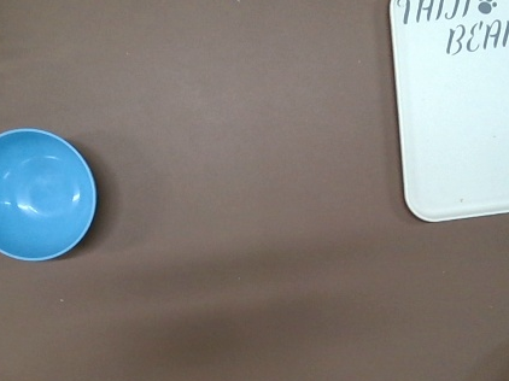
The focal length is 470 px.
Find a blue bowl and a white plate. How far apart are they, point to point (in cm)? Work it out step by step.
Blue bowl: pixel (29, 185), depth ≈ 51.2 cm
White plate: pixel (501, 46), depth ≈ 50.2 cm
Offset across the image ≈ 53.5 cm
Depth offset = 51.2 − 50.2 = 1.0 cm
Total distance = √(offset across the image² + depth offset²) = √(53.5² + 1.0²) = 53.5 cm
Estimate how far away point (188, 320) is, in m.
0.541
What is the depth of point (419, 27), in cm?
50.0
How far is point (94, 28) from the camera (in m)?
0.500
